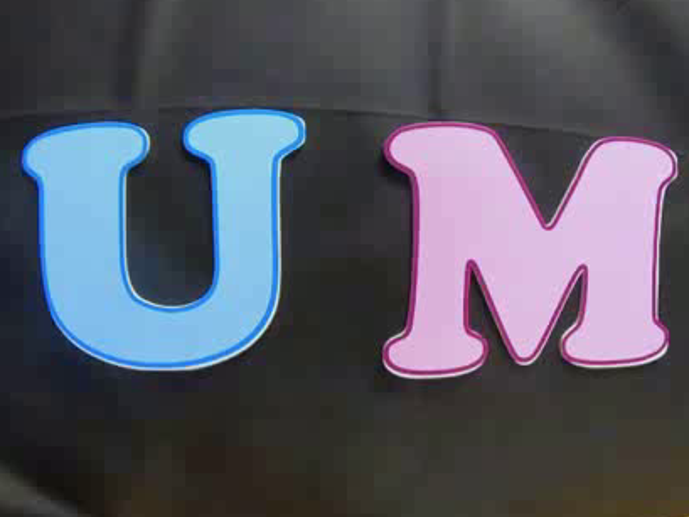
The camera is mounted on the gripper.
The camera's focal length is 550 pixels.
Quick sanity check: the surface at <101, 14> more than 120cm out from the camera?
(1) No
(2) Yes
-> (1)
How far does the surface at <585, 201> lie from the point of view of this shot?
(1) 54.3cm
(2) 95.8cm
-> (1)
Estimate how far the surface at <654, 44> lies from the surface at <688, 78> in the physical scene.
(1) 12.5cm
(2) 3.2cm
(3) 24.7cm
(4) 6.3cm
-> (4)
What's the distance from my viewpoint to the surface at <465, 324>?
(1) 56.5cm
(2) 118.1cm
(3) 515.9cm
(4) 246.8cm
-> (1)
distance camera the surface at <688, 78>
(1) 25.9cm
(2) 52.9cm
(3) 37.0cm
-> (2)
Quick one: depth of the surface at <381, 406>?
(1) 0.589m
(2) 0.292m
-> (1)
